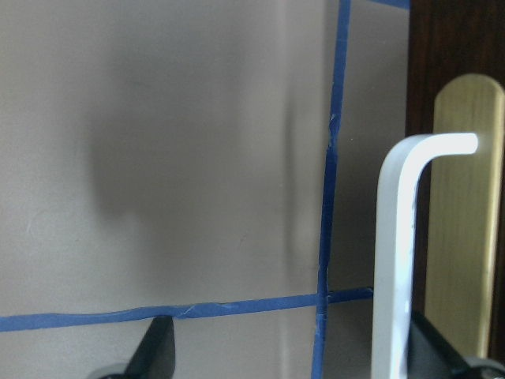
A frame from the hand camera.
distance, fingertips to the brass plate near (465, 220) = 3 in
